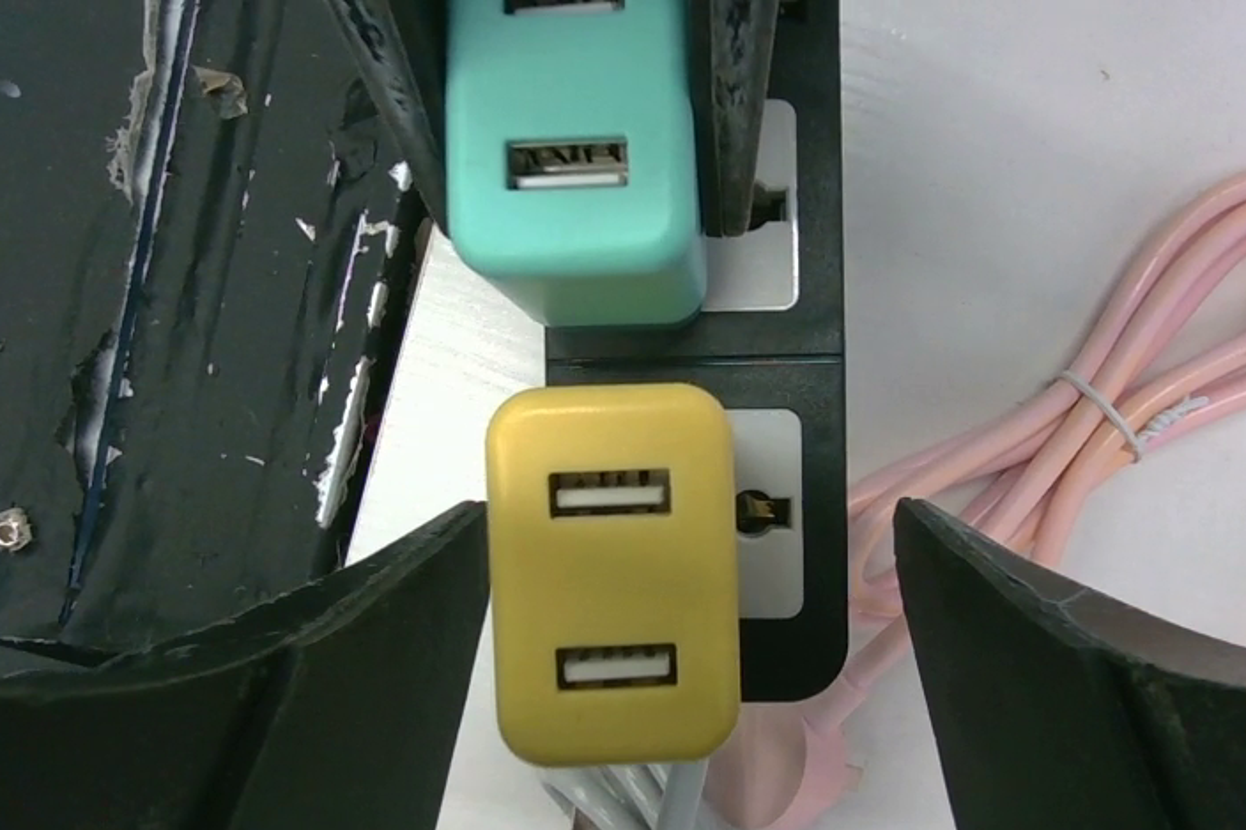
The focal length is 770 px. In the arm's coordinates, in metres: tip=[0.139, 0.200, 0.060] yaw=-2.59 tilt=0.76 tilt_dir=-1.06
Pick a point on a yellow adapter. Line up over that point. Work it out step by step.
Yellow adapter: pixel (611, 455)
Spot straight below the gripper: (690, 513)
Gap right in the picture ≈ -0.010 m
Gap up in the picture ≈ 0.022 m
Picture right, in the arm's axes = (cos(yaw), sin(yaw)) = (cos(-2.59), sin(-2.59)) = (-0.852, -0.524)
Picture up, in the arm's axes = (-sin(yaw), cos(yaw)) = (0.524, -0.852)
Move = gap right × picture right + gap up × picture up = -0.010 × (-0.852, -0.524) + 0.022 × (0.524, -0.852) = (0.020, -0.014) m
Goal = tip + move = (0.139, 0.200) + (0.020, -0.014) = (0.159, 0.186) m
Distance to move = √(0.020² + (-0.014)²) = 0.024 m
Lined up to begin with (within 0.02 m)? 0.024 ≥ 0.02, so no
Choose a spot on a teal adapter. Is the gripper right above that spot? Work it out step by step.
Teal adapter: pixel (574, 220)
Spot straight below the gripper: (690, 513)
Gap right in the picture ≈ -0.013 m
Gap up in the picture ≈ 0.047 m
Picture right, in the arm's axes = (cos(yaw), sin(yaw)) = (cos(-2.59), sin(-2.59)) = (-0.852, -0.524)
Picture up, in the arm's axes = (-sin(yaw), cos(yaw)) = (0.524, -0.852)
Move = gap right × picture right + gap up × picture up = -0.013 × (-0.852, -0.524) + 0.047 × (0.524, -0.852) = (0.036, -0.033) m
Goal = tip + move = (0.139, 0.200) + (0.036, -0.033) = (0.175, 0.167) m
Distance to move = √(0.036² + (-0.033)²) = 0.049 m
Lined up (within 0.02 m)? 0.049 ≥ 0.02, so no
